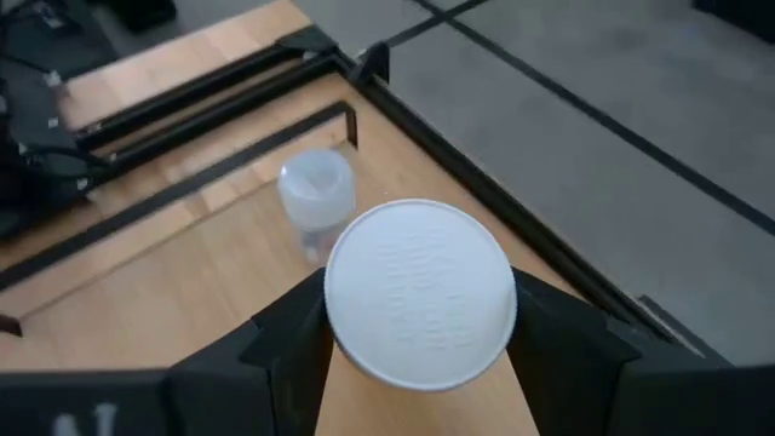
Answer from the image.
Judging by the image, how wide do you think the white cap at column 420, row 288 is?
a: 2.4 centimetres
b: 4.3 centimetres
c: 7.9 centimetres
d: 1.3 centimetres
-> b
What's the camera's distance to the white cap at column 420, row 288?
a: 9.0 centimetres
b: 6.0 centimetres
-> a
